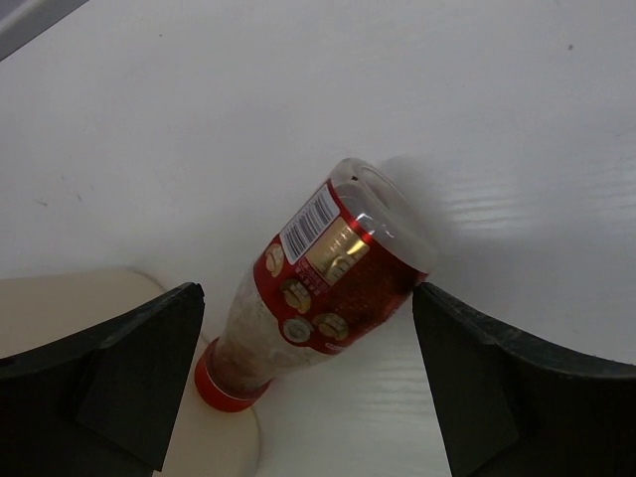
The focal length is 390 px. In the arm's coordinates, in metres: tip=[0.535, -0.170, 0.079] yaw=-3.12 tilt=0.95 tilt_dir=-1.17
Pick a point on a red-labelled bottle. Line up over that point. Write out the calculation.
Red-labelled bottle: at (333, 273)
Spot straight below the gripper: (305, 286)
Gap right in the image ≈ 0.012 m
Gap up in the image ≈ 0.006 m
Image right, in the arm's axes = (cos(yaw), sin(yaw)) = (cos(-3.12), sin(-3.12)) = (-1.000, -0.022)
Image up, in the arm's axes = (-sin(yaw), cos(yaw)) = (0.022, -1.000)
Move = gap right × image right + gap up × image up = 0.012 × (-1.000, -0.022) + 0.006 × (0.022, -1.000) = (-0.012, -0.006) m
Goal = tip + move = (0.535, -0.170) + (-0.012, -0.006) = (0.523, -0.176) m
Length of the move = √((-0.012)² + (-0.006)²) = 0.013 m
Lined up before moving (within 0.02 m)? 0.013 < 0.02, so yes
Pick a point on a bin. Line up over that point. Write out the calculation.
Bin: at (60, 308)
Spot straight below the gripper: (305, 286)
Gap right in the image ≈ -0.154 m
Gap up in the image ≈ -0.021 m
Image right, in the arm's axes = (cos(yaw), sin(yaw)) = (cos(-3.12), sin(-3.12)) = (-1.000, -0.022)
Image up, in the arm's axes = (-sin(yaw), cos(yaw)) = (0.022, -1.000)
Move = gap right × image right + gap up × image up = -0.154 × (-1.000, -0.022) + (-0.021) × (0.022, -1.000) = (0.154, 0.024) m
Goal = tip + move = (0.535, -0.170) + (0.154, 0.024) = (0.689, -0.146) m
Length of the move = √(0.154² + 0.024²) = 0.156 m
Lined up before moving (within 0.02 m)? 0.156 ≥ 0.02, so no
